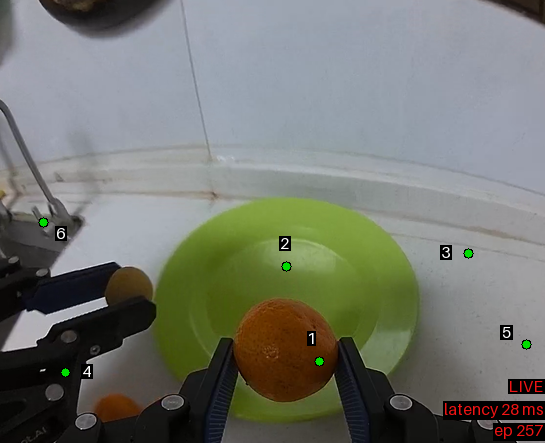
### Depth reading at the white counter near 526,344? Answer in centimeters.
It's about 17.8 cm away.

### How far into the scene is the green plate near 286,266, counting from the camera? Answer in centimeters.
I'd estimate 26.5 cm.

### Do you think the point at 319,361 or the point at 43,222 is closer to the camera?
The point at 319,361, it seems.

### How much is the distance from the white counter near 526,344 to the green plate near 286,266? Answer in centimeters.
roughly 23.7 cm

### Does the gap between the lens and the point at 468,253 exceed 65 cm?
no

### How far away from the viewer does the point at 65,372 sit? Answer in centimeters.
About 8.2 cm from the camera.

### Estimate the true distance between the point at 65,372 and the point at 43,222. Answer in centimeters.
approx 33.9 cm

